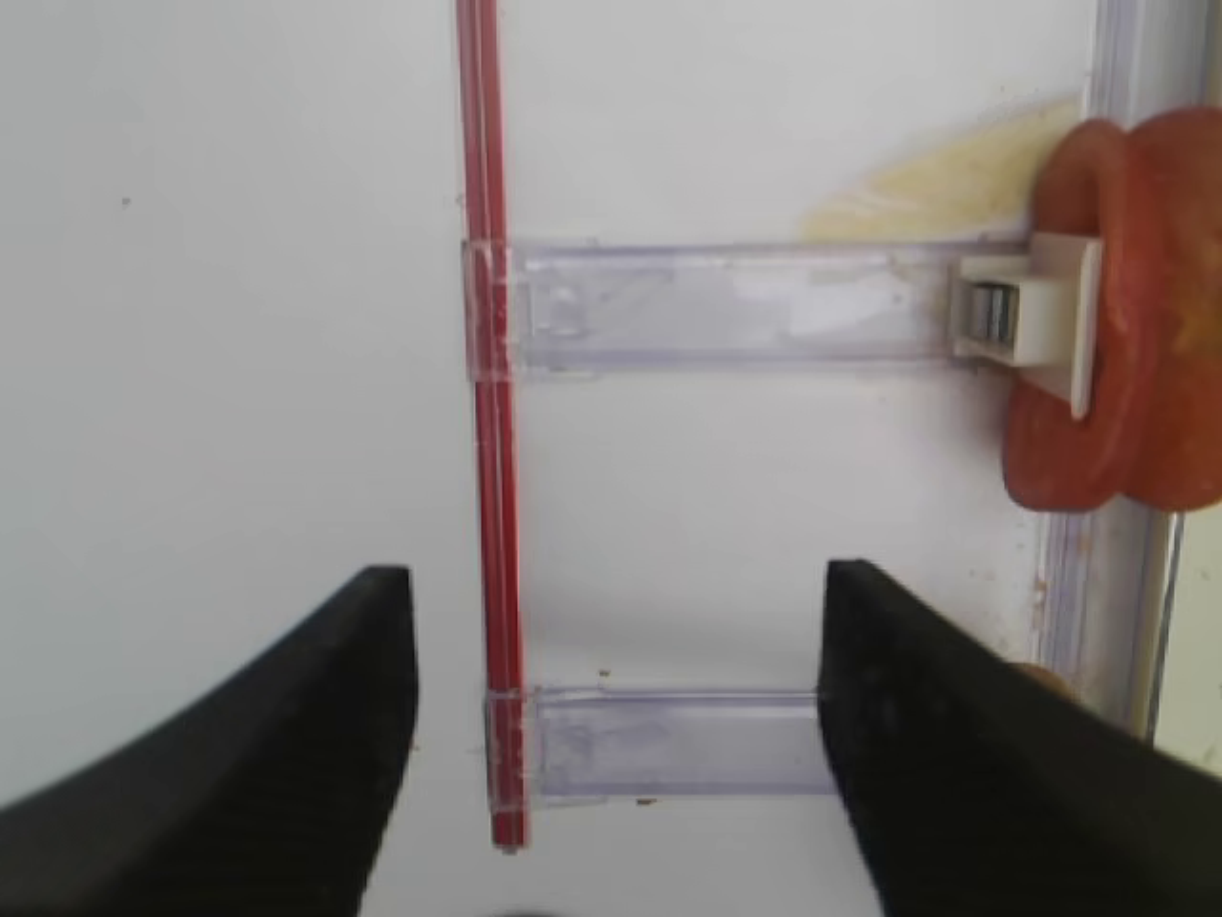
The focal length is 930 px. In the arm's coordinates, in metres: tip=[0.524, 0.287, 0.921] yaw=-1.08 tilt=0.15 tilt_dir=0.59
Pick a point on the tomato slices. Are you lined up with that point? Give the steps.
Tomato slices: pixel (1117, 314)
Going straight down, the gripper lands at: (619, 392)
Gap right in the image ≈ 0.110 m
Gap up in the image ≈ 0.028 m
Image right, in the arm's axes = (cos(yaw), sin(yaw)) = (cos(-1.08), sin(-1.08)) = (0.471, -0.882)
Image up, in the arm's axes = (-sin(yaw), cos(yaw)) = (0.882, 0.471)
Move = gap right × image right + gap up × image up = 0.110 × (0.471, -0.882) + 0.028 × (0.882, 0.471) = (0.077, -0.084) m
Goal = tip + move = (0.524, 0.287) + (0.077, -0.084) = (0.601, 0.203) m
Length of the move = √(0.077² + (-0.084)²) = 0.114 m
Lined up (within 0.02 m)? 0.114 ≥ 0.02, so no
